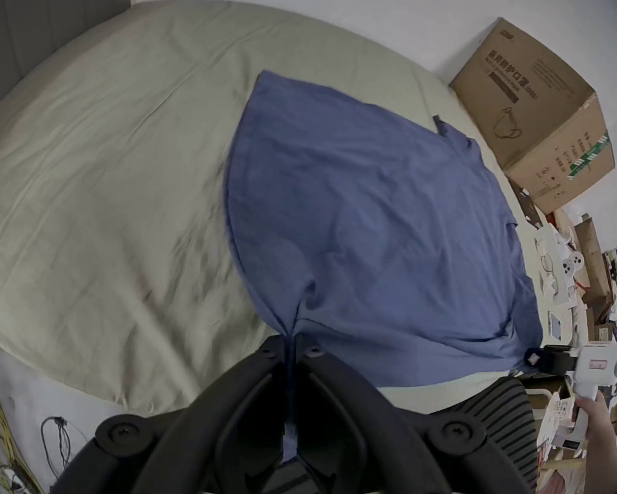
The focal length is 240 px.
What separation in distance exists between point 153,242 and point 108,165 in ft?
0.405

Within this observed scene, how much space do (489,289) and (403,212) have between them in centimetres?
21.4

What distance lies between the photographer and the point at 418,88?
0.600 meters

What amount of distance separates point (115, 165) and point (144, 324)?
0.181m

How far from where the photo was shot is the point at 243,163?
24.9 centimetres

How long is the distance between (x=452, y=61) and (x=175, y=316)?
4.479ft

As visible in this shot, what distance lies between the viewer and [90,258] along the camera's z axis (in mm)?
156

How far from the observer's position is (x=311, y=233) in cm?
24.0

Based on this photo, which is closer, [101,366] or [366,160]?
[101,366]

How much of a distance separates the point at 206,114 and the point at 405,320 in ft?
1.154

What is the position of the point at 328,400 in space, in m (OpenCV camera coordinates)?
(0.007, 0.050, 0.067)

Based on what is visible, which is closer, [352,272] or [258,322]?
[258,322]

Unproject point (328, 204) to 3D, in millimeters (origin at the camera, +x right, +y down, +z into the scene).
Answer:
(23, -48, 262)

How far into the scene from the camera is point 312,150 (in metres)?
0.285

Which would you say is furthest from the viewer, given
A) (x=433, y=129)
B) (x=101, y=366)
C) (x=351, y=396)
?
(x=433, y=129)

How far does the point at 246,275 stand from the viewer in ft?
0.644

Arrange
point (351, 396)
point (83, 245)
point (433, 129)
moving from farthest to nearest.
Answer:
point (433, 129), point (83, 245), point (351, 396)

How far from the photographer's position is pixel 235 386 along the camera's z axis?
68 mm

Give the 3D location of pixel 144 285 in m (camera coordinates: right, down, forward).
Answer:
(-0.140, 0.034, 0.169)

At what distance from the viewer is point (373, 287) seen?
0.238 meters

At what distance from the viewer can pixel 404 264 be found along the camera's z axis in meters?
0.266

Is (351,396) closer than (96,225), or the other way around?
(351,396)

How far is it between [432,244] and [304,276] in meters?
0.195
